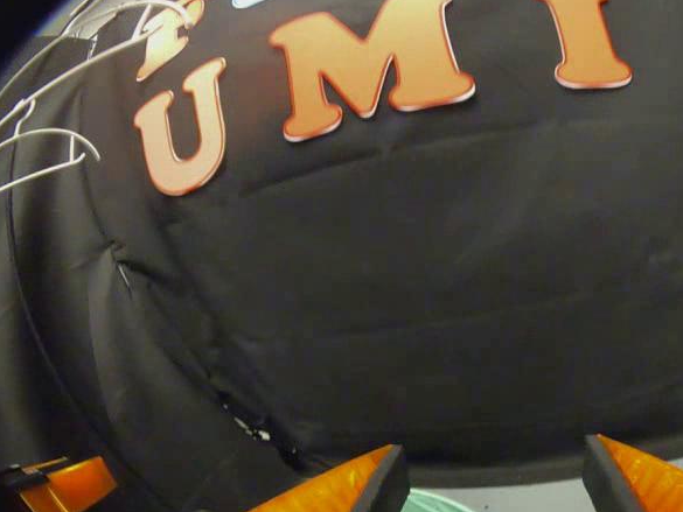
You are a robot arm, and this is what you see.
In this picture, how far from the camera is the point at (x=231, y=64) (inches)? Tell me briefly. 28.9 in from the camera.
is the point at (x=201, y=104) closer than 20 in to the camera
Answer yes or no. no
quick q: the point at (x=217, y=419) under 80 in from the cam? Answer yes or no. yes
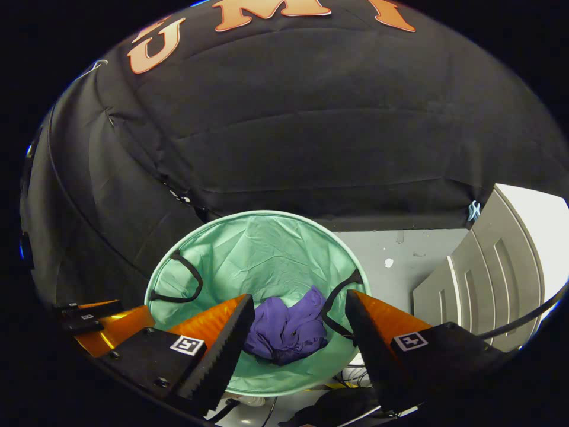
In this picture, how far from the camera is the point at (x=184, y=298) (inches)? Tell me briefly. 12.2 in from the camera.
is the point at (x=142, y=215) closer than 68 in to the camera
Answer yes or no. yes
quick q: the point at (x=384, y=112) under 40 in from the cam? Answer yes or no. yes
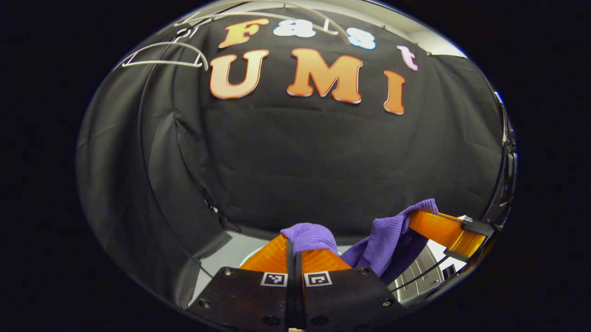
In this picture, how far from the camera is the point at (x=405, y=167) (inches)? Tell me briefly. 24.3 in from the camera.
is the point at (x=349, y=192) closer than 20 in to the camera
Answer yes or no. no
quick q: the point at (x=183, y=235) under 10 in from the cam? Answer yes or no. no
